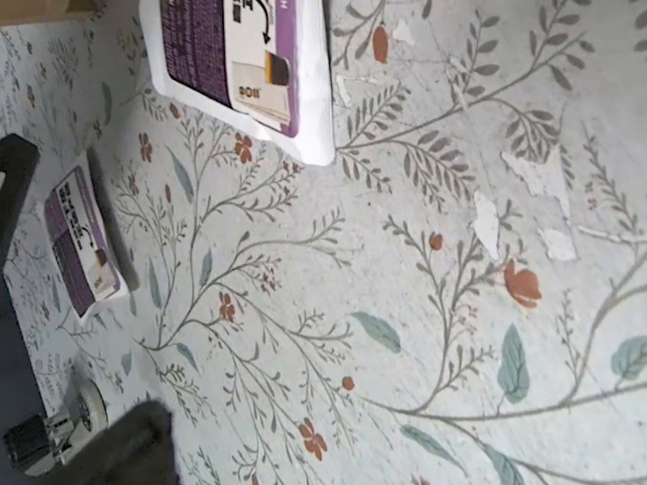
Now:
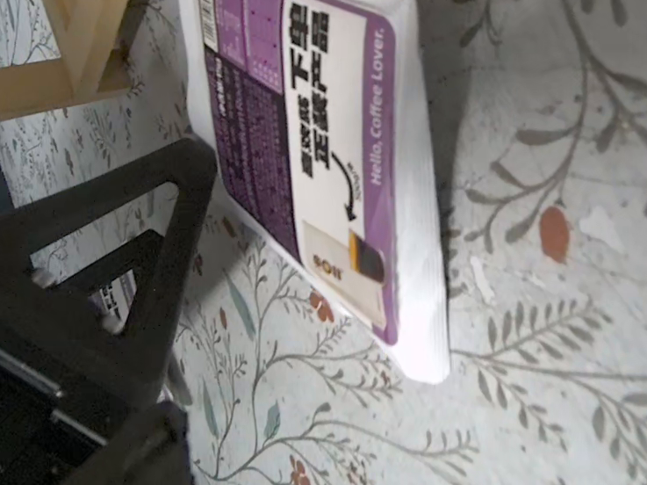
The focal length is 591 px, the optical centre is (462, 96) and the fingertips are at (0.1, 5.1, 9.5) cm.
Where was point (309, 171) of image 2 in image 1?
[238, 18]
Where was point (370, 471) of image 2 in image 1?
[277, 273]
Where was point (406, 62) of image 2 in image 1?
out of view
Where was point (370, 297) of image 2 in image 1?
[279, 100]
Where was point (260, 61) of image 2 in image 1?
out of view
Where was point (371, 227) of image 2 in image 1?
[280, 42]
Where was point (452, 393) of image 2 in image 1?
[328, 182]
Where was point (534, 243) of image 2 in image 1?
[370, 54]
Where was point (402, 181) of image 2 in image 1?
[300, 4]
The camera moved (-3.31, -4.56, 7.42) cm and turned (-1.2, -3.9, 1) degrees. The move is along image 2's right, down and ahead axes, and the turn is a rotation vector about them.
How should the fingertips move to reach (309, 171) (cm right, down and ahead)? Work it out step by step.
Same point in image 1: (238, 18)
Lens distortion: small, but non-square pixels can throw off triangulation
Depth ≈ 16.0 cm
Right of the camera = (x − centre x) × depth ÷ focal length = (309 − 462) × 16.0 ÷ 591 = -4.1 cm
Down from the camera = (y − centre y) × depth ÷ focal length = (171 − 96) × 16.0 ÷ 591 = 2.0 cm
From the fingertips = (right, down, depth) − fingertips = (-4.1, 2.0, 16.0) − (0.1, 5.1, 9.5) = (-4.2, -3.1, 6.5) cm
Would closing now pinch that exact spot? no
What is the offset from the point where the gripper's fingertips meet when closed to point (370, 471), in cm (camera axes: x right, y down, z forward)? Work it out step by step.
Same point in image 1: (277, 273)
Lens distortion: small
Without the rotation = (277, 273) rotated by (1.2, 3.9, -1) degrees = (324, 259)
Parallax in y = 259 − 471 = -212 px
Pixels from centre = 259 − 96 = 163 px
Depth = (focal length × move down − pixels from centre × move ahead) ÷ parallax = (591 × (-4.56) − 163 × 7.42) ÷ (-212) = (-2694.96 − 1209.46) ÷ (-212) = -3904.42 ÷ (-212) = 18.4 cm
Right of the camera ≈ -2.8 cm
Down from the camera ≈ 10.9 cm
From the fingertips = (right, down, depth) − fingertips = (-2.8, 10.9, 18.4) − (0.1, 5.1, 9.5) = (-2.9, 5.8, 8.9) cm
Would closing now pinch that exact spot? no
